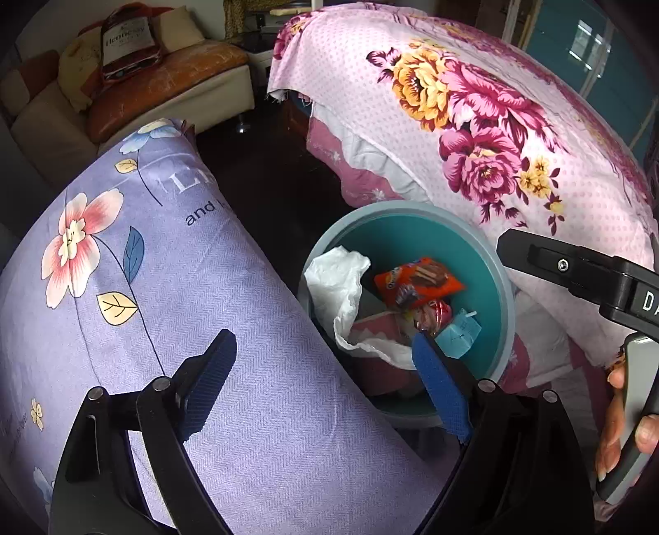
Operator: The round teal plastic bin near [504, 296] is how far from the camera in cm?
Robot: 22.8 cm
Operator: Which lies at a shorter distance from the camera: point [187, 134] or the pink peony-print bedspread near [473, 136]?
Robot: the pink peony-print bedspread near [473, 136]
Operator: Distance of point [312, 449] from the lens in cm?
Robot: 12.8 cm
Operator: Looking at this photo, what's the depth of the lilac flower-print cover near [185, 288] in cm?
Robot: 17.1 cm
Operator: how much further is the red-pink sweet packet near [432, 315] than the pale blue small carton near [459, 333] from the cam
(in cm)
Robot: 8.0 cm
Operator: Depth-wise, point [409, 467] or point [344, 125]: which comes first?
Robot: point [409, 467]
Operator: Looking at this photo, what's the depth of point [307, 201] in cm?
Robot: 87.5 cm
